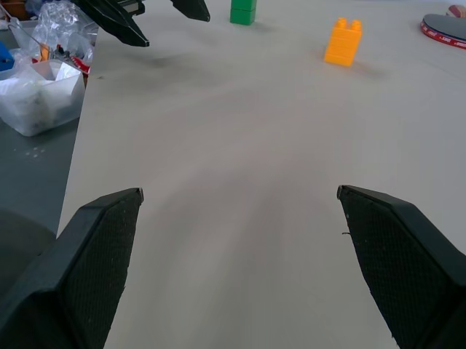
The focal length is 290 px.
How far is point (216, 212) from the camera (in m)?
0.152
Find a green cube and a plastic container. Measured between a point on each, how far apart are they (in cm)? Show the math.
Green cube: at (243, 12), depth ≈ 41.2 cm
Plastic container: at (40, 94), depth ≈ 118.7 cm
Gap in the image plane ≈ 80.8 cm
Depth gap = 118.7 − 41.2 = 77.5 cm
Total distance = √(gap in the image plane² + depth gap²) = √(80.8² + 77.5²) = 112.0 cm
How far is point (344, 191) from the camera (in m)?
0.103
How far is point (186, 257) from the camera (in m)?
0.128
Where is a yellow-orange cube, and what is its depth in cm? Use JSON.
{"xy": [344, 43], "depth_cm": 31.6}
